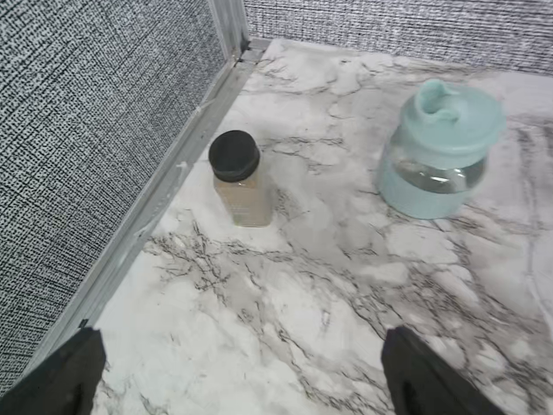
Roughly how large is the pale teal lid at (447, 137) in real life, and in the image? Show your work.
Actual size ≈ 6.2 cm
Endpoints: (439, 168), (461, 85)
Size in the image = √((461 - 439)² + (168 - 85)²) = 86 px
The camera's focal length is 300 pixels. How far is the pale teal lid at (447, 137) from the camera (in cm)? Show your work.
Depth = focal length × actual size / size in the image = 300 × 6.2 / 86 = 21.6 cm
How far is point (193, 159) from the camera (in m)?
0.395
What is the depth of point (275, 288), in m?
0.287
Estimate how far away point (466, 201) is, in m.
0.291
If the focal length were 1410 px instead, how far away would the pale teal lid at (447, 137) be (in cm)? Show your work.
Depth = focal length × actual size / size in the image = 1410 × 6.2 / 86 = 101.7 cm
